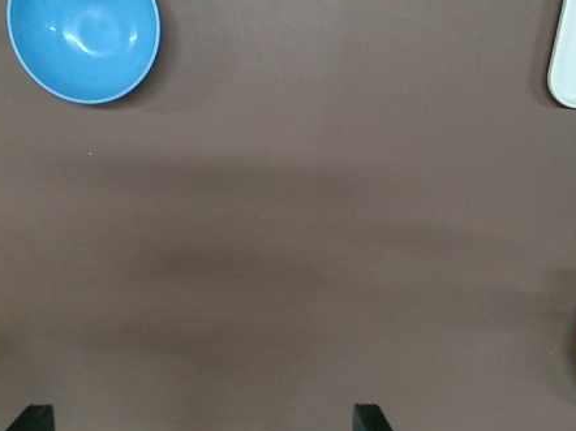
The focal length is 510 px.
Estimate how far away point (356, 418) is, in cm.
14.3
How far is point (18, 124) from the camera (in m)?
0.520
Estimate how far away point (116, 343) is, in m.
0.599
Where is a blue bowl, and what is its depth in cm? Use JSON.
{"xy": [84, 20], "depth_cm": 47.6}
